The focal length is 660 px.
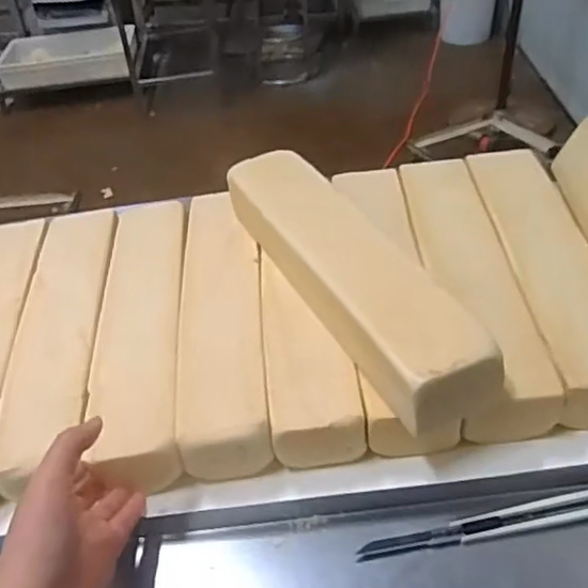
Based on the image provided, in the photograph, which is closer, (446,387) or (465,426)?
(446,387)

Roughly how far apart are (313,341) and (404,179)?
25.8 cm

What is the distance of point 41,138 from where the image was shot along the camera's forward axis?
2.63 meters

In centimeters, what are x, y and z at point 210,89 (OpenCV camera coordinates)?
(-35.4, -86.4, 279.5)

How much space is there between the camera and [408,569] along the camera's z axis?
450 millimetres

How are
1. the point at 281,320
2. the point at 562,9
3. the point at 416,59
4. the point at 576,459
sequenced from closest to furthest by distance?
the point at 576,459
the point at 281,320
the point at 562,9
the point at 416,59

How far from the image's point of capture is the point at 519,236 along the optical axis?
24.79 inches

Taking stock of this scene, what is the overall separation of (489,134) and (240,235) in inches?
69.38

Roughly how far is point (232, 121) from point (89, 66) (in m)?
0.60

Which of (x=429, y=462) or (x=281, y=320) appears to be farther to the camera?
(x=281, y=320)

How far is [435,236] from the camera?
65.0cm

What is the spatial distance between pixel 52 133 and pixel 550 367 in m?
2.51

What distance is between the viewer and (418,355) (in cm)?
45.8

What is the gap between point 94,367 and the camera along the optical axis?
0.56 m

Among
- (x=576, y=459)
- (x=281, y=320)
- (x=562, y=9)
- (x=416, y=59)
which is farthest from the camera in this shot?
(x=416, y=59)

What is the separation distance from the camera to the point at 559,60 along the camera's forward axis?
2441 millimetres

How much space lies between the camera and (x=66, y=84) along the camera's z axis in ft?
8.67

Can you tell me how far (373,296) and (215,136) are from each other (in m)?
2.39

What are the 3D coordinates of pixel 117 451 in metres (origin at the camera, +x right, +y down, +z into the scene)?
(-0.131, 0.117, 0.494)

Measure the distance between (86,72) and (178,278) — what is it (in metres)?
2.26

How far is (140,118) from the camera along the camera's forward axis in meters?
2.58

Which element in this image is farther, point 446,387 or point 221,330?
point 221,330

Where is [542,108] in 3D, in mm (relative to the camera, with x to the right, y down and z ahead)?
(853, -636, 2278)
